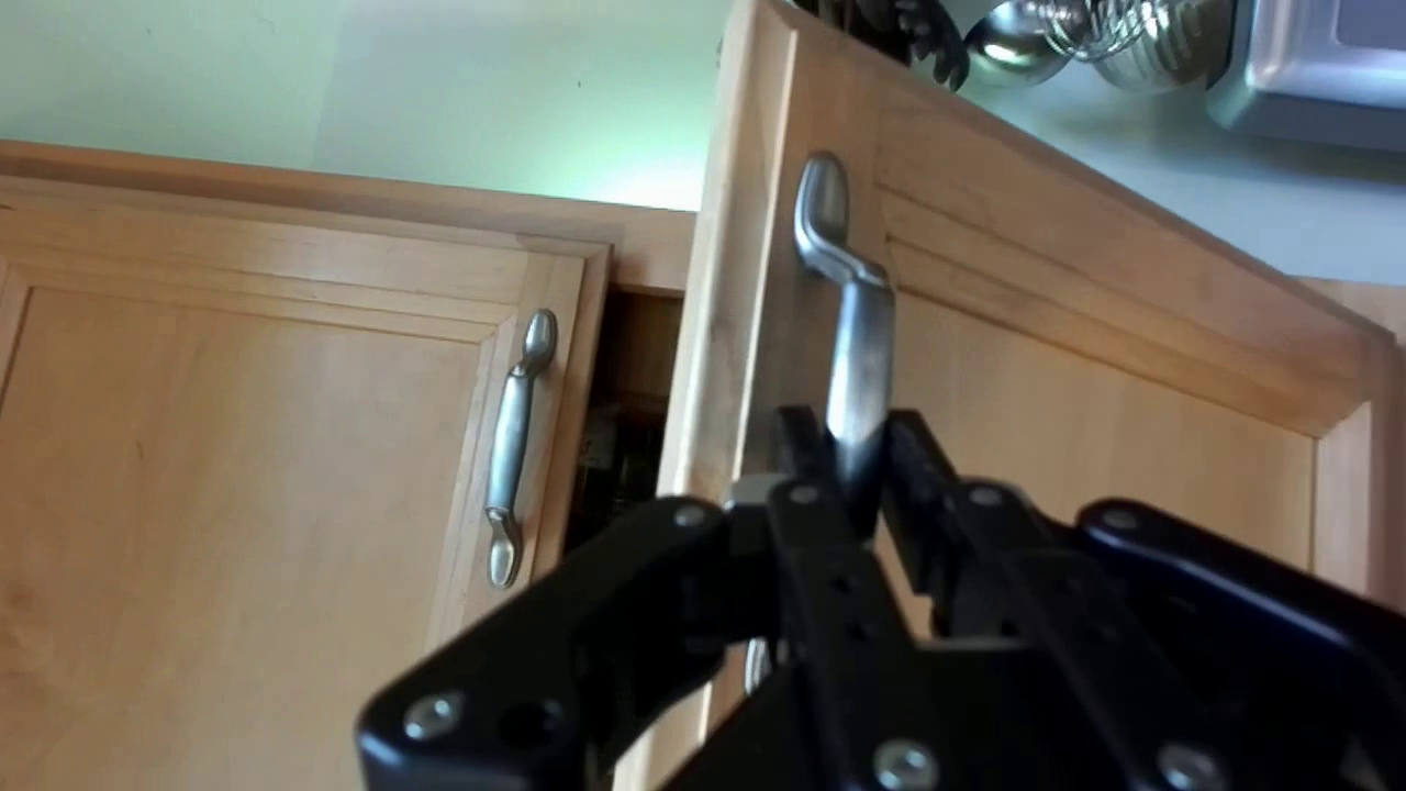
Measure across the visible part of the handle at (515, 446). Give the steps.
Real size: about 12.2 cm
Edge pixels: (492, 584), (538, 310)
Apparent size = sqrt((538 - 492)^2 + (584 - 310)^2) = 278 px
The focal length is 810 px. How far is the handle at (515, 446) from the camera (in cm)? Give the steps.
Depth = focal length * real size / apparent size = 810 * 12.2 / 278 = 35.5 cm
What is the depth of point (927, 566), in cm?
14.1
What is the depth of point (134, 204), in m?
0.399
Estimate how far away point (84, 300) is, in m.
0.391
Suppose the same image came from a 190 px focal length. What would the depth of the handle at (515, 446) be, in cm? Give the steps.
Depth = focal length * real size / apparent size = 190 * 12.2 / 278 = 8.3 cm
